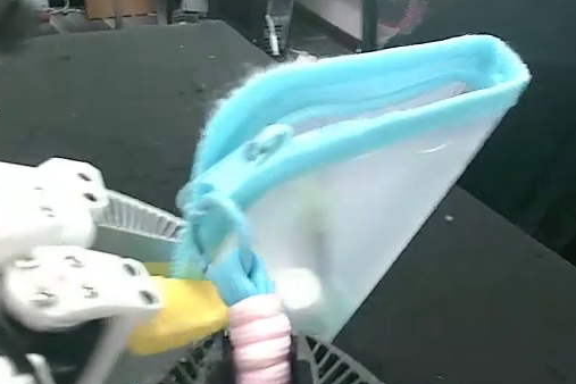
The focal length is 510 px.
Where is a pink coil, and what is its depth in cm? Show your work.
Location: (260, 330)
Opposite edges: (236, 375), (289, 370)
Apparent span = sqrt((289 - 236)**2 + (375 - 370)**2) = 53 px
True span ~ 1.3 cm
Distance from the camera = focal length * true span / apparent span = 510 * 1.3 / 53 = 12.5 cm
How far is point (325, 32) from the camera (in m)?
2.503
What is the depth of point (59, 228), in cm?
13.1
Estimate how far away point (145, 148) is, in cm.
46.1
